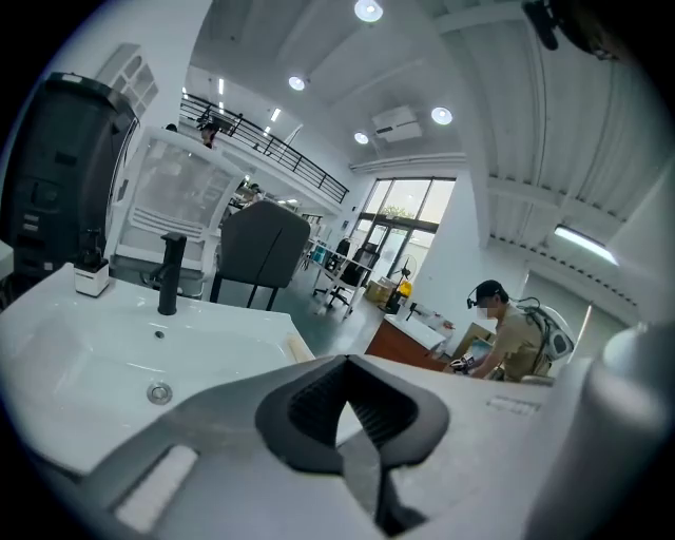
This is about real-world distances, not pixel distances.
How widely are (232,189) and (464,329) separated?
402.2 cm

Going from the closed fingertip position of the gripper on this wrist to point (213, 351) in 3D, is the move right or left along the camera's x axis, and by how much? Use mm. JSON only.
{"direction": "left", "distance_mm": 253}

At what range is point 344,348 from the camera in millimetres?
1327

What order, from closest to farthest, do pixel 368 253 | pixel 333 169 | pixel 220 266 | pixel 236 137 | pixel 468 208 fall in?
pixel 220 266
pixel 368 253
pixel 468 208
pixel 236 137
pixel 333 169

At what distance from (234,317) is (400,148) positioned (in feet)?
20.768

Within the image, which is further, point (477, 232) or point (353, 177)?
point (353, 177)

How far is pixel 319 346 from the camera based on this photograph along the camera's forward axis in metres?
1.197

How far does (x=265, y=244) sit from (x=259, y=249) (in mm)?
34

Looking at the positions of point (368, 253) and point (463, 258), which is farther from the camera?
point (463, 258)

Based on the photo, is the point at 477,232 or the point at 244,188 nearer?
the point at 477,232

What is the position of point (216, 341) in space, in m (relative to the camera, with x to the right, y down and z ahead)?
(-0.258, 0.148, 0.269)

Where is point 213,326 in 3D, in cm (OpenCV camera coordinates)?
(-29.2, 12.9, 30.1)

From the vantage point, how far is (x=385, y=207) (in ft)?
16.877

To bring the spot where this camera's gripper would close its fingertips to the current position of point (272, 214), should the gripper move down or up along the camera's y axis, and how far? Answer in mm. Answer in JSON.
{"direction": "up", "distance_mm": 290}

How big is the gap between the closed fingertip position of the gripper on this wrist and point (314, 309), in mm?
1820

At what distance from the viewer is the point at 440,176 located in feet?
12.838

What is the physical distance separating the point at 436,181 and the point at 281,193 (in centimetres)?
546.6

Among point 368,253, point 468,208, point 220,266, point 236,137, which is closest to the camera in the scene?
point 220,266

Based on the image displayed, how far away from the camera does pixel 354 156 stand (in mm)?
5662

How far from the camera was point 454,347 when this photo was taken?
8.927ft

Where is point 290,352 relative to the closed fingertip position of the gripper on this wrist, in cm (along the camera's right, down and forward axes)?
(-12.8, 14.7, 24.4)

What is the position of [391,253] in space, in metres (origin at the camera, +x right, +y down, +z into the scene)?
(1.543, -0.509, 4.566)

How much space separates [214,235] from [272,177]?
544.7cm

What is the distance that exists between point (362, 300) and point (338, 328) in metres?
1.767

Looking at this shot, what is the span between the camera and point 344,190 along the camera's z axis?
6.207m

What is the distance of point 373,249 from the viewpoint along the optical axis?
2.384 metres

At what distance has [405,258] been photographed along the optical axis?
4.234 meters
